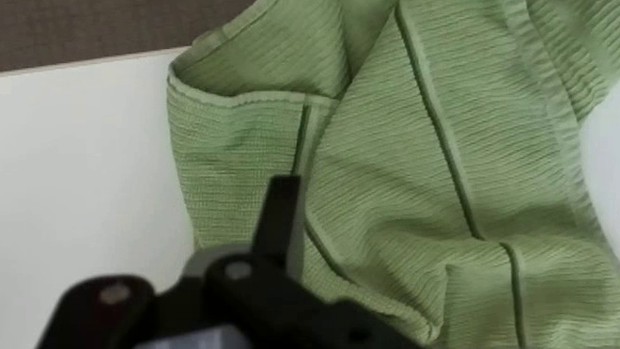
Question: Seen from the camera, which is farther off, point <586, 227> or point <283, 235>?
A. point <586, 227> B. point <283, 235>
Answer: A

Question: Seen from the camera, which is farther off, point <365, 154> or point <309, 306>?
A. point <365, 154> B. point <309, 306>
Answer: A

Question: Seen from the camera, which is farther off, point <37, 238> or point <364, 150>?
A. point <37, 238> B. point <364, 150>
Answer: A

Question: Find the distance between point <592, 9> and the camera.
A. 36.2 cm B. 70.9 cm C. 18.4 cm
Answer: A

